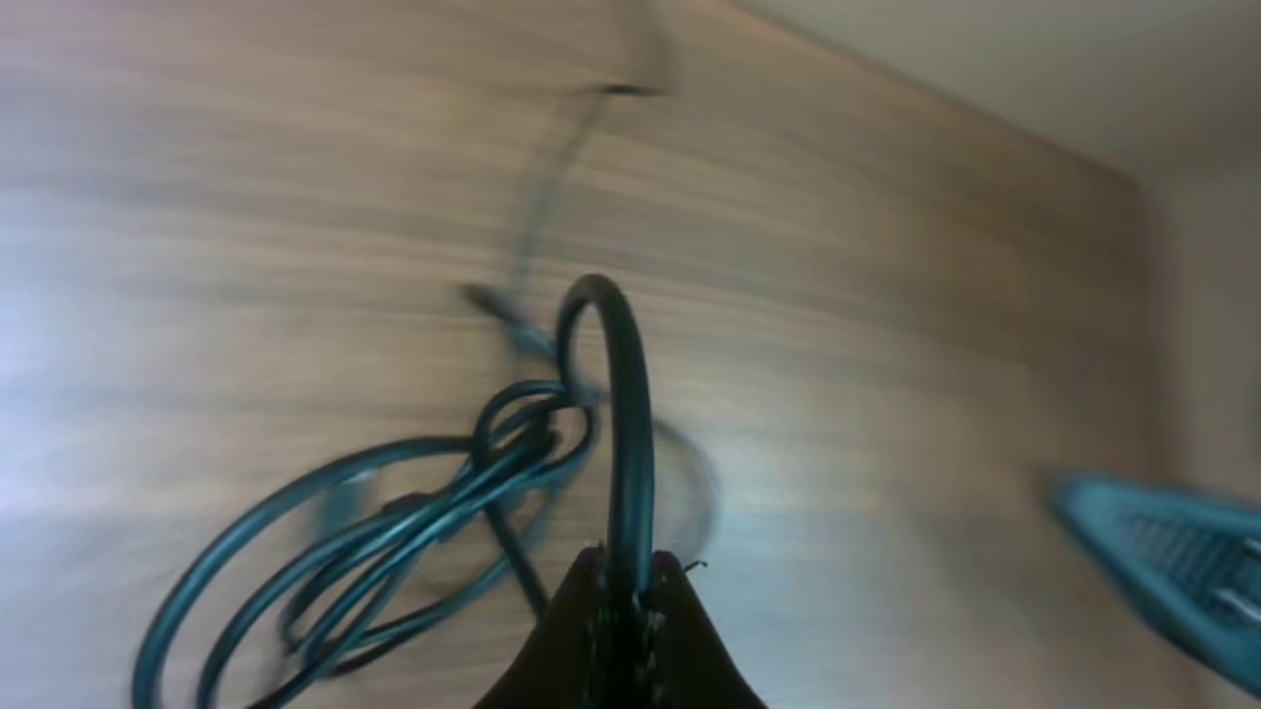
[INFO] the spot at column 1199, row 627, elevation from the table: 0.241 m
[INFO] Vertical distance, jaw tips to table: 0.269 m
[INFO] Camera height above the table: 0.356 m
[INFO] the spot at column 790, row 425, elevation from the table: 0.000 m
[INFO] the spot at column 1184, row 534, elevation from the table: 0.240 m
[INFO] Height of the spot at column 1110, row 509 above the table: 0.218 m
